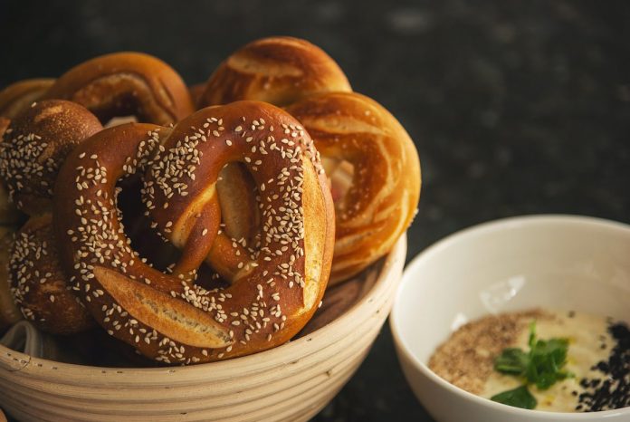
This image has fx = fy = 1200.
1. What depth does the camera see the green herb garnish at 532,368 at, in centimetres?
about 58.4 centimetres
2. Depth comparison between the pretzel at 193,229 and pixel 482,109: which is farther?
pixel 482,109
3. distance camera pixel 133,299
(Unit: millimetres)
about 526 millimetres
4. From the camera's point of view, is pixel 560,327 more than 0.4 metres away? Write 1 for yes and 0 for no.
1
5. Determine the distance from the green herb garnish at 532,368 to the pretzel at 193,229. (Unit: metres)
about 0.181 metres
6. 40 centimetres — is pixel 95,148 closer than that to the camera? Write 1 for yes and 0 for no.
0
